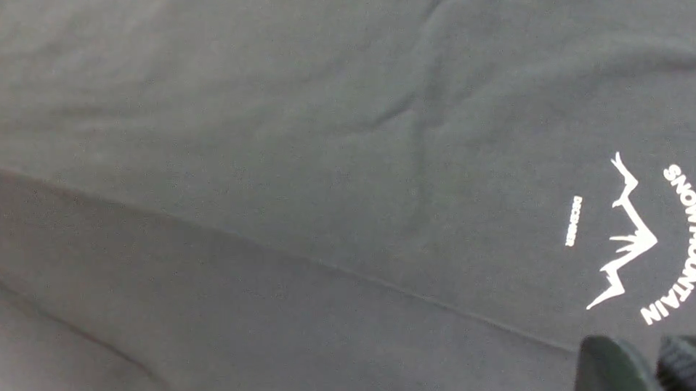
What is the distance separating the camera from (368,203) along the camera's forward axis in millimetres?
365

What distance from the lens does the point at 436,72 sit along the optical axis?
1.257ft

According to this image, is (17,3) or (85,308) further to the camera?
(17,3)

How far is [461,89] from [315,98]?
0.277 ft

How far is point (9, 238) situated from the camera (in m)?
0.372

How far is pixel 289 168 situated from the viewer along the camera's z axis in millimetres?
373

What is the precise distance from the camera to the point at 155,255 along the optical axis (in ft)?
1.197

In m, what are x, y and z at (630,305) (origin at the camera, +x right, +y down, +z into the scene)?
(0.152, 0.059, 0.342)

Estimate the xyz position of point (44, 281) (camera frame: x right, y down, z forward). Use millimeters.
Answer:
(-159, 46, 365)

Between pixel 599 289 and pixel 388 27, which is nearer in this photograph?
pixel 599 289

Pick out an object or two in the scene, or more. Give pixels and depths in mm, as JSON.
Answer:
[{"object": "shirt", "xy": [291, 122], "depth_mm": 380}]

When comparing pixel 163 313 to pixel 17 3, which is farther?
pixel 17 3

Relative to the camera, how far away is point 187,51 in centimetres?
39.4

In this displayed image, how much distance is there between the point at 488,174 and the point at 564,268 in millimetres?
66

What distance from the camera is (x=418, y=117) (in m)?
0.377

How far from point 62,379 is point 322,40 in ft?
0.758

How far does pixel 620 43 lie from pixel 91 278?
32.6 cm

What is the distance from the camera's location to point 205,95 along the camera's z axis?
1.270ft
